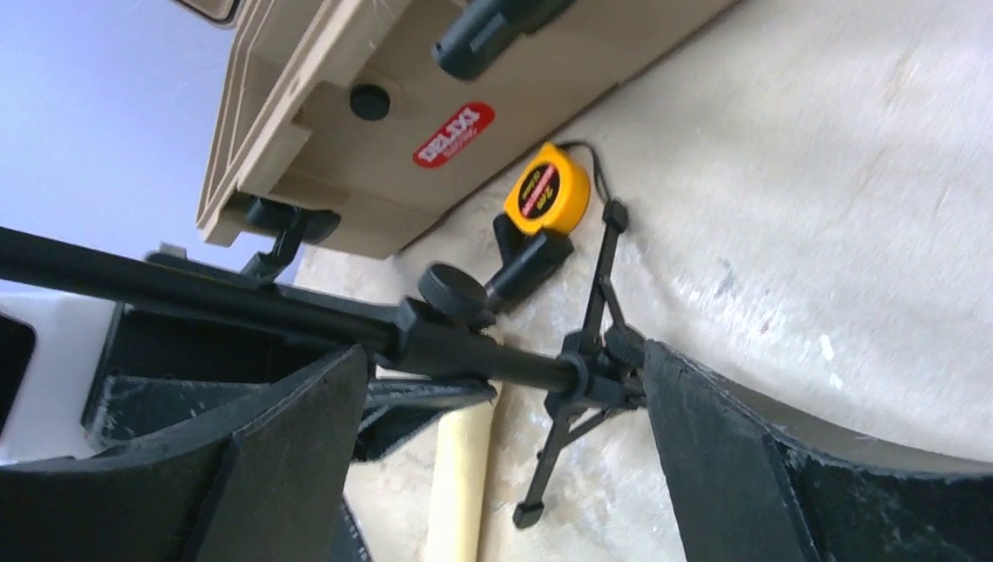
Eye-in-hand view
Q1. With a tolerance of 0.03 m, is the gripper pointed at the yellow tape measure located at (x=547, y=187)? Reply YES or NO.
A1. NO

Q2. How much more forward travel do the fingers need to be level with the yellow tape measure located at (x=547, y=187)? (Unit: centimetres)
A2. 19.2

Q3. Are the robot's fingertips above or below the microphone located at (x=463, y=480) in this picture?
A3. above

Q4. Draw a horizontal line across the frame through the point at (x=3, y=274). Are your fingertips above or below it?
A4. below

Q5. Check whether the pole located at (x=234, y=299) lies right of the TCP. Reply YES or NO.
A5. NO

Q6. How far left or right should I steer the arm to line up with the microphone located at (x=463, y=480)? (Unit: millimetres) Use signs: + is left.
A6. +25

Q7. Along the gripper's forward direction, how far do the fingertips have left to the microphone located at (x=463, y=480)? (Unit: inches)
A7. 2.0

